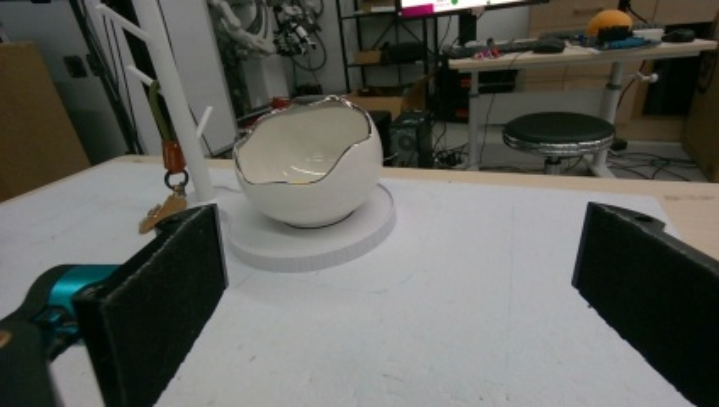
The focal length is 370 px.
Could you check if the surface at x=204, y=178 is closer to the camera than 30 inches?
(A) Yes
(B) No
A
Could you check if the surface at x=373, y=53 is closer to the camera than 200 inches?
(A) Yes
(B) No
A
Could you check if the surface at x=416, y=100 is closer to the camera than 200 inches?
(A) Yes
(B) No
A
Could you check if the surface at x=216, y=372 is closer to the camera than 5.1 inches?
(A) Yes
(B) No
B
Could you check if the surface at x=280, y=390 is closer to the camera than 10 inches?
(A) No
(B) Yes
B
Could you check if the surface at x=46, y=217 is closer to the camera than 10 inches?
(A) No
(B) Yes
A
